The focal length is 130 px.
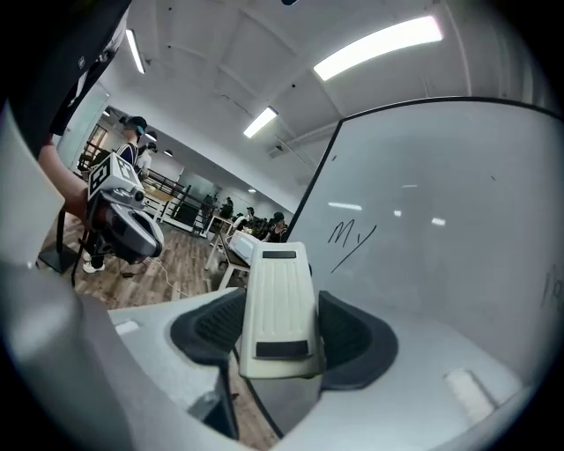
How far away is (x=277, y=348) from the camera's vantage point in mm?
65

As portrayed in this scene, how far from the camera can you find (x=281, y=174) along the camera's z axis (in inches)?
182.03

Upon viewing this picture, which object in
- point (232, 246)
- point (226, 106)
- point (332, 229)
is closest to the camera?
point (332, 229)

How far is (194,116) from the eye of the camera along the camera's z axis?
9.065 ft

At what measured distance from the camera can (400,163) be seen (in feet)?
0.680

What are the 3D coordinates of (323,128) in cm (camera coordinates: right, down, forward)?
(86.6, -204.1, 240.1)

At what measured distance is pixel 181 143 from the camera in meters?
3.089

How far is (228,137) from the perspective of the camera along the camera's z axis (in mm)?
3427

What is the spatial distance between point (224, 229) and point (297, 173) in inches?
136.20

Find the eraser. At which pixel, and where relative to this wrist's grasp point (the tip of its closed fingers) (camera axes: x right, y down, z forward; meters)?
(278, 292), offset (0.003, -0.003, -0.015)

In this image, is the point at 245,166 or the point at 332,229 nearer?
the point at 332,229

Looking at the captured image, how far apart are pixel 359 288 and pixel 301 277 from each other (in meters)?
0.157

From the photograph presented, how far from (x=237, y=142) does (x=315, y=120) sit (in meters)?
2.414

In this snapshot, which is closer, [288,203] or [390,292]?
[390,292]

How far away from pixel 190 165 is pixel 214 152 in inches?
49.27

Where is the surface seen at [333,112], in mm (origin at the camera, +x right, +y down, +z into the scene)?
(997, -2213, 2077)

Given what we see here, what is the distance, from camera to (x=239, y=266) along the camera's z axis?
1.339 m

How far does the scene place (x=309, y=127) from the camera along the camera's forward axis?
270.1cm
